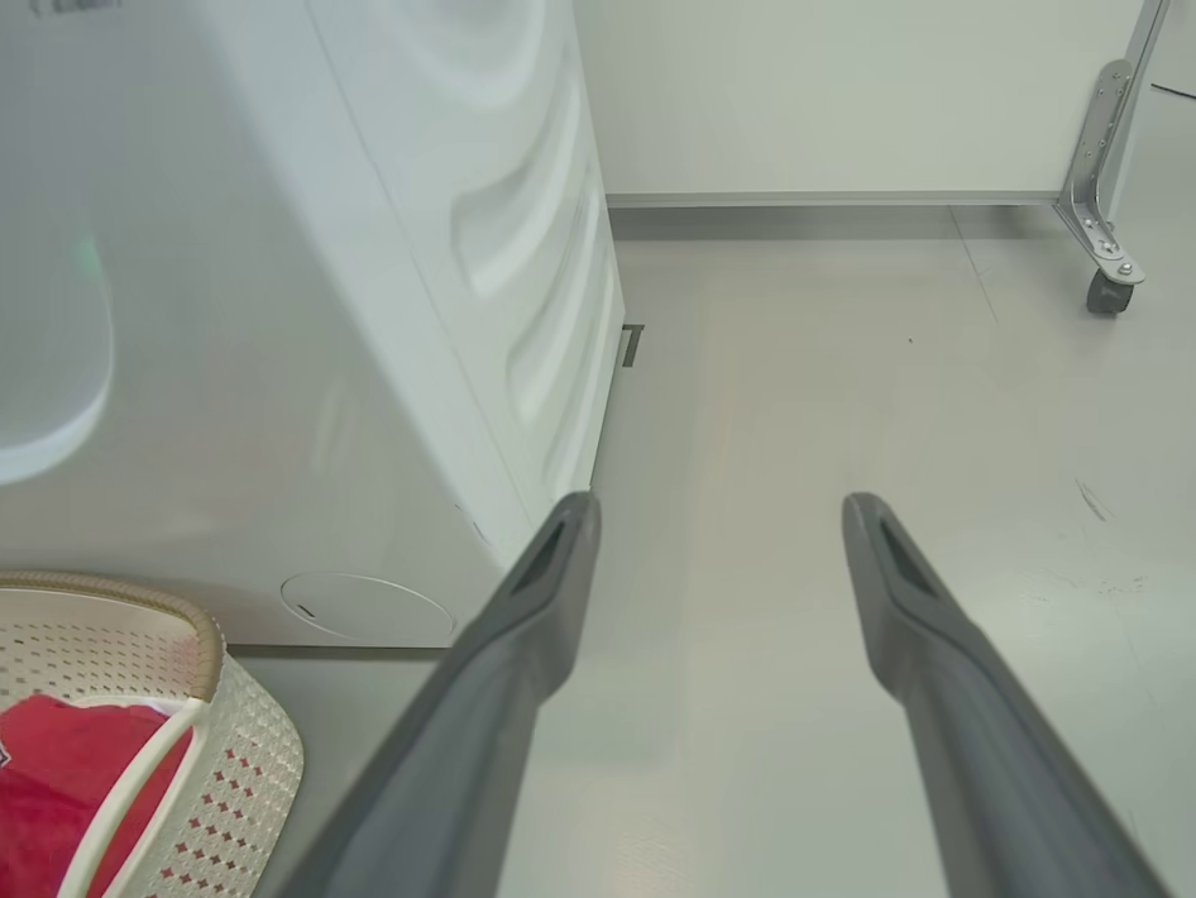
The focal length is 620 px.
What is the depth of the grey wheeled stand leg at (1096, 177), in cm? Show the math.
True span ~ 27.5 cm
Opposite edges: (1093, 94), (1102, 313)
Span in the image = sqrt((1102 - 1093)**2 + (313 - 94)**2) = 219 px
Depth = focal length * true span / span in the image = 620 * 27.5 / 219 = 77.9 cm
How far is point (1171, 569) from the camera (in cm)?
52.5
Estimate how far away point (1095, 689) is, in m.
0.46
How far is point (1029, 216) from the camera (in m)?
0.94
